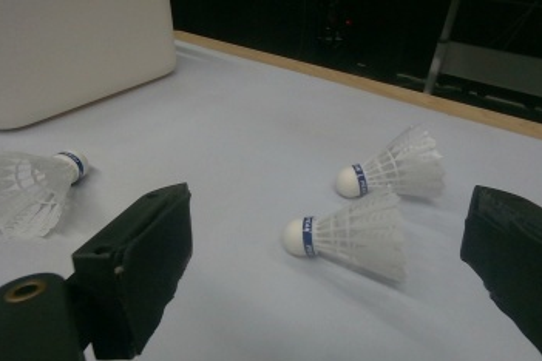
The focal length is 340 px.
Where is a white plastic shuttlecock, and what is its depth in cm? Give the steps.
Position in the image: (19, 182)
Edge pixels: (26, 154), (28, 236)
Apparent span = sqrt((28 - 26)**2 + (236 - 154)**2) = 82 px
Real span ~ 5.8 cm
Distance = focal length * real span / apparent span = 340 * 5.8 / 82 = 24.0 cm
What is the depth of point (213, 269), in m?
0.22
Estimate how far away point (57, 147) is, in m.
0.32
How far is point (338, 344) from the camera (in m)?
0.19
